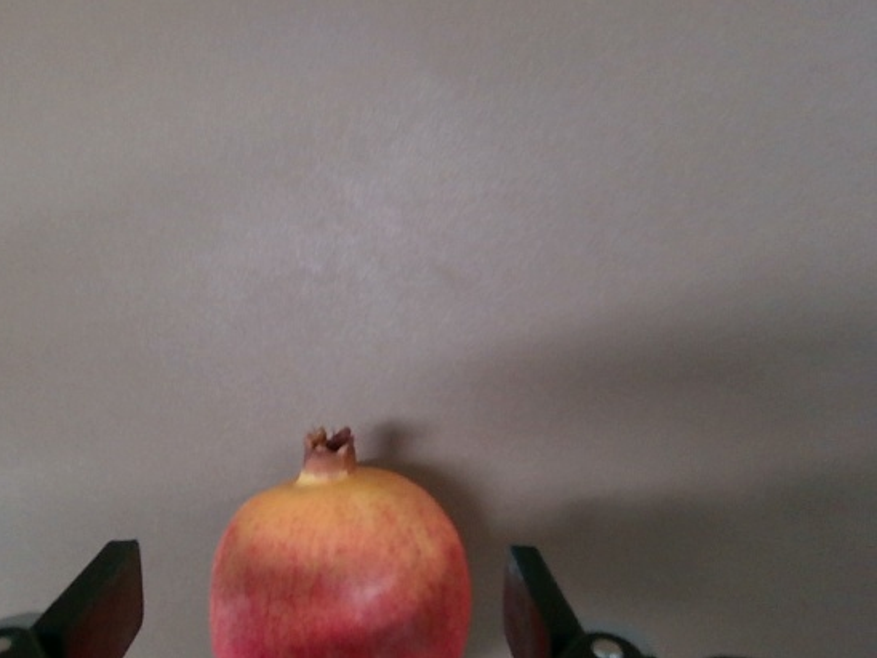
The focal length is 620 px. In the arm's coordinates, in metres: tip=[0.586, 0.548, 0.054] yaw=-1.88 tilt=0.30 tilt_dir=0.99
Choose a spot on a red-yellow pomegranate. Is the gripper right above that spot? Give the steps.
Red-yellow pomegranate: at (341, 599)
Spot straight below the gripper: (328, 559)
Gap right in the image ≈ 0.009 m
Gap up in the image ≈ -0.002 m
Image right, in the arm's axes = (cos(yaw), sin(yaw)) = (cos(-1.88), sin(-1.88)) = (-0.304, -0.953)
Image up, in the arm's axes = (-sin(yaw), cos(yaw)) = (0.953, -0.304)
Move = gap right × image right + gap up × image up = 0.009 × (-0.304, -0.953) + (-0.002) × (0.953, -0.304) = (-0.005, -0.008) m
Goal = tip + move = (0.586, 0.548) + (-0.005, -0.008) = (0.581, 0.540) m
Length of the move = √((-0.005)² + (-0.008)²) = 0.009 m
Lined up (within 0.02 m)? 0.009 < 0.02, so yes
